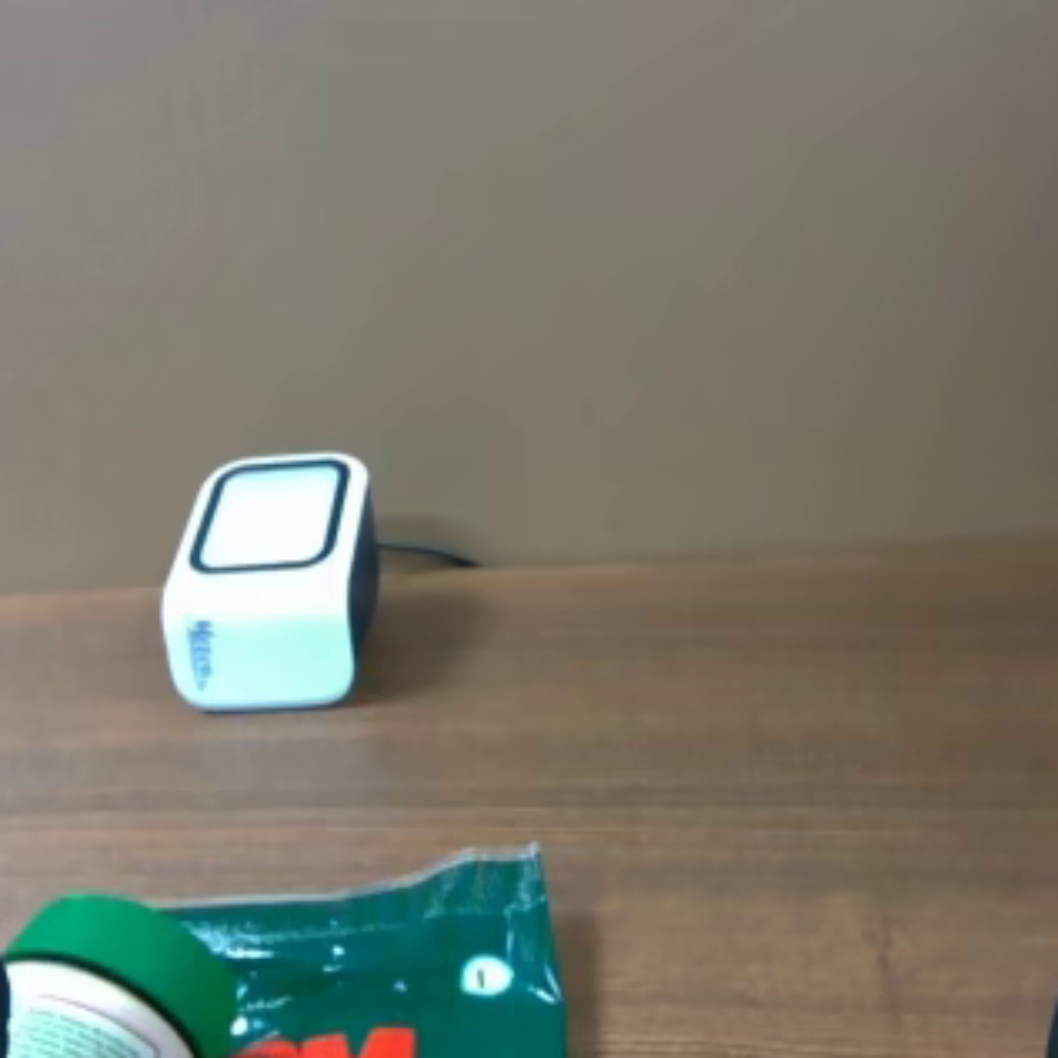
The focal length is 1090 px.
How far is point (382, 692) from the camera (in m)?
0.52
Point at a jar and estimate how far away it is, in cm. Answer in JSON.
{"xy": [121, 1016], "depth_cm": 26.5}
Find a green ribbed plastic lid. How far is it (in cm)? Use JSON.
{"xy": [98, 932], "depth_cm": 28.0}
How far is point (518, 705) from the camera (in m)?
0.50
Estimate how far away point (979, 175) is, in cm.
52.8
